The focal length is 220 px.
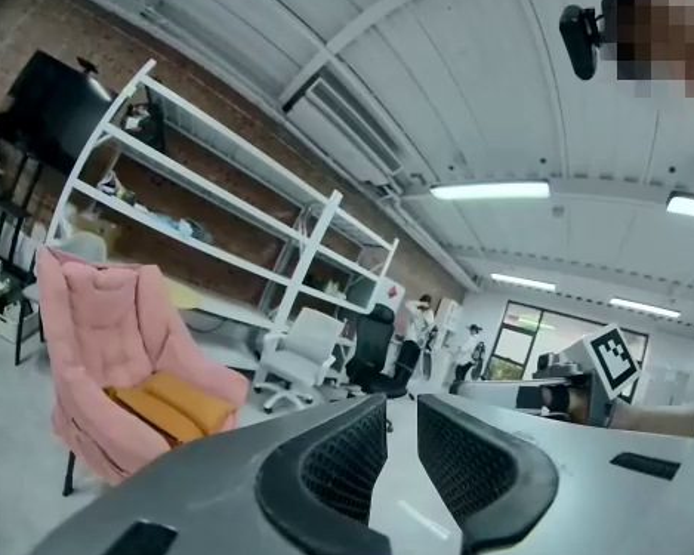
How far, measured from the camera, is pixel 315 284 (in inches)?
100.40

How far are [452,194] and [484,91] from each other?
108.1 centimetres

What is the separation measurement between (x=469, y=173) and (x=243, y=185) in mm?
2544

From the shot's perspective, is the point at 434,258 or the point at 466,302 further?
the point at 466,302

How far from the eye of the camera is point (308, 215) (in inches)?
107.95

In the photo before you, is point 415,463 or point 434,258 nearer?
point 415,463

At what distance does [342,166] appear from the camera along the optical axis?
110.31 inches

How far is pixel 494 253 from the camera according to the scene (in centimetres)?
357.6

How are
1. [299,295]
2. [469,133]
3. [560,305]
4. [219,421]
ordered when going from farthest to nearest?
[560,305] > [299,295] > [469,133] > [219,421]

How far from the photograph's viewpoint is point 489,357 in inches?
185.02

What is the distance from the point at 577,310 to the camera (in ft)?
11.155

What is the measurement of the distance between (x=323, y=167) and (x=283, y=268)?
4.522ft

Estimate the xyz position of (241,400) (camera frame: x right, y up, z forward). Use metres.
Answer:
(-0.475, -0.520, 0.893)

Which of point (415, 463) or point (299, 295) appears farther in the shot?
point (299, 295)

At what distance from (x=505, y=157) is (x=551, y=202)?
837 mm

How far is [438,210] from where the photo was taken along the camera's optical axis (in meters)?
3.305

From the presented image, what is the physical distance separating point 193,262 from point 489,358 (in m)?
6.126

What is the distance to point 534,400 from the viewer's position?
14.1 centimetres

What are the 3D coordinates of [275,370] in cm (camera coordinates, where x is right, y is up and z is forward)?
(-58.8, -73.5, 173.5)

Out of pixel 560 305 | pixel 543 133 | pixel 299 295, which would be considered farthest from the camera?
pixel 560 305

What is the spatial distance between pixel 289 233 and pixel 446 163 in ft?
6.235

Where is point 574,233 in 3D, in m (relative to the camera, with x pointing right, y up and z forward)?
(2.898, 0.632, 1.947)

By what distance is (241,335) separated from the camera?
8.194ft
